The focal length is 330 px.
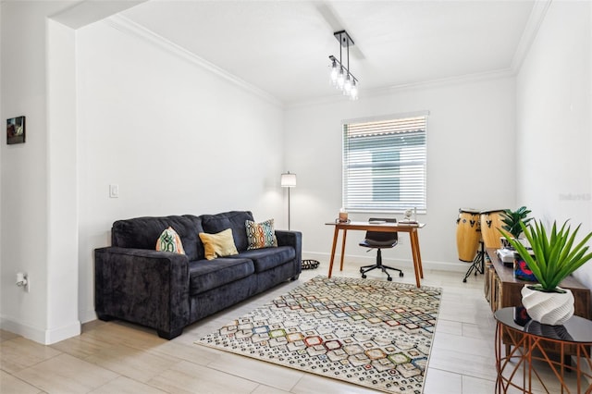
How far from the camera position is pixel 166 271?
245 cm

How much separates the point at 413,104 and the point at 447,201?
1.49 m

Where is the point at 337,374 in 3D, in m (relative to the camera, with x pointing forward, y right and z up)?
(1.97, 0.24, -1.05)

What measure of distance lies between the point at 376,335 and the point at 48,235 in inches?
99.1

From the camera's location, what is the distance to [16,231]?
8.57 ft

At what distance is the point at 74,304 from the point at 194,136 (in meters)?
2.18

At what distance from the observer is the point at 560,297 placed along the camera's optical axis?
151 cm

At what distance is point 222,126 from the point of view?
447 centimetres

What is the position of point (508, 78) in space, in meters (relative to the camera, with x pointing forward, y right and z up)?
(4.39, 2.80, 1.57)

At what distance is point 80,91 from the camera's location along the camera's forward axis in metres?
2.82

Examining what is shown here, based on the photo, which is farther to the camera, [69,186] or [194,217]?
[194,217]

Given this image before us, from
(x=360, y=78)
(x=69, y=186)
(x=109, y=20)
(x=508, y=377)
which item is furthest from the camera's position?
(x=360, y=78)

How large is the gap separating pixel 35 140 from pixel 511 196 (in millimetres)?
5176

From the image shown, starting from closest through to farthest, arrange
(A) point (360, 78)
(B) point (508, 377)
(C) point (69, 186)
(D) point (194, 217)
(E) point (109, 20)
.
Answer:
(B) point (508, 377)
(C) point (69, 186)
(E) point (109, 20)
(D) point (194, 217)
(A) point (360, 78)

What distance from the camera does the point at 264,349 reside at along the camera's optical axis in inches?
90.5

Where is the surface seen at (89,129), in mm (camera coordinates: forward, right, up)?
(2881, -1787, 588)

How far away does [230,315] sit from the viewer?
9.75ft

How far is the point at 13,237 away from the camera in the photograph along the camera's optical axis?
263cm

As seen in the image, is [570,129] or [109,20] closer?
[570,129]

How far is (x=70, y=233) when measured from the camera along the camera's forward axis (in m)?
2.53

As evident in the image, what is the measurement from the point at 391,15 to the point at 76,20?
8.50 ft

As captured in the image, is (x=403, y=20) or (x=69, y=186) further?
(x=403, y=20)

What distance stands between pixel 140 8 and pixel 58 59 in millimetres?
893
